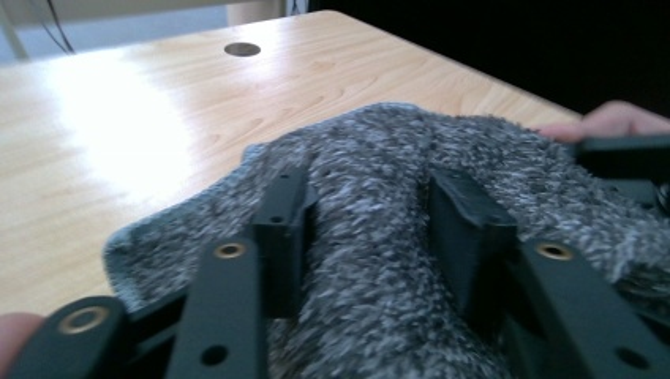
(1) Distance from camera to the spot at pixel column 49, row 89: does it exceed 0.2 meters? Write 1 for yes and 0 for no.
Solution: 1
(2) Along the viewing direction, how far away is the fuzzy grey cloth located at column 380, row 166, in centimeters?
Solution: ~11.5 centimeters
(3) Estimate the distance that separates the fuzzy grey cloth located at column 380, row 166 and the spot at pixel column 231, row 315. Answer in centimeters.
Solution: ~7.2 centimeters
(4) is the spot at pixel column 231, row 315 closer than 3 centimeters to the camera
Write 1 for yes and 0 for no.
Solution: 0
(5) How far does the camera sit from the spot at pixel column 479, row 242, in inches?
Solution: ~2.9 inches
